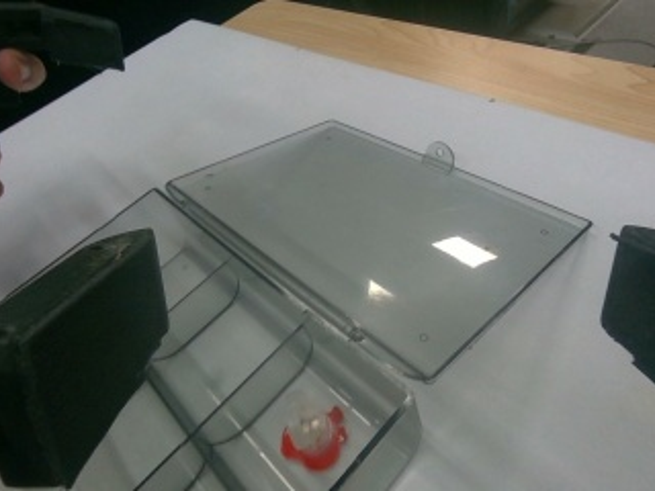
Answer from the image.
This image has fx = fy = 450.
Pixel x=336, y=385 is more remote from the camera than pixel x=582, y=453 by 1.6 inches.
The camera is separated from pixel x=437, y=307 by 8.0 inches.
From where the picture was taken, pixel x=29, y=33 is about 8.9 inches away.
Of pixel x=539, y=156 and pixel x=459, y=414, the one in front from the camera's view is pixel x=459, y=414.
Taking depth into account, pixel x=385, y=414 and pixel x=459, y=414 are 1.1 inches apart.
